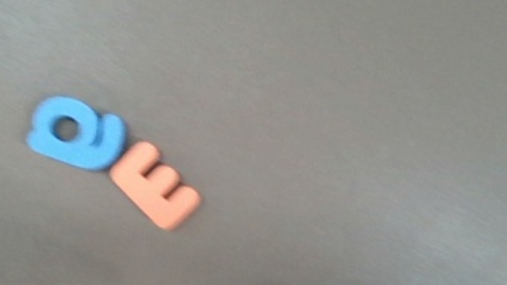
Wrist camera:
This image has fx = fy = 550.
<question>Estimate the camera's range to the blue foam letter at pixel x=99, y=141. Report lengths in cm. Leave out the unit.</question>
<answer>20.8</answer>
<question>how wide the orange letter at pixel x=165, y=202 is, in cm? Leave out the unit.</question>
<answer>2.0</answer>
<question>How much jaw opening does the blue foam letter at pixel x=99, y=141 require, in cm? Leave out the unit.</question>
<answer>2.2</answer>
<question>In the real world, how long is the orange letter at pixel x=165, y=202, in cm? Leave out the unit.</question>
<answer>3.4</answer>
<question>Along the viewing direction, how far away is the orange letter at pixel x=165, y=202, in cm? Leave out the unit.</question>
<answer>21.2</answer>
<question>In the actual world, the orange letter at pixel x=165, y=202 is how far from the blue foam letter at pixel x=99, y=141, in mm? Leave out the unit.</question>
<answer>34</answer>
